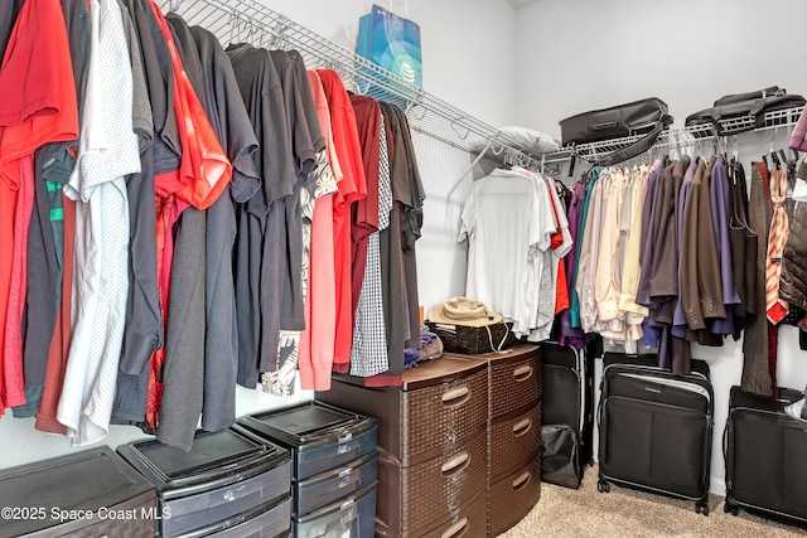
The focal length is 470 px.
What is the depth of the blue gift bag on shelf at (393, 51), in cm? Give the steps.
Edges: (377, 4), (377, 92)
True size ≈ 34.6 cm
Size in the image = 92 - 4 = 88 px
Distance = focal length × true size / size in the image = 470 × 34.6 / 88 = 184.8 cm
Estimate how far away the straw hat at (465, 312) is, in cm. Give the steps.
Edges: (428, 312), (503, 318)
True size ≈ 35.6 cm
Size in the image = √((503 - 428)² + (318 - 312)²) = 75 px
Distance = focal length × true size / size in the image = 470 × 35.6 / 75 = 223.1 cm
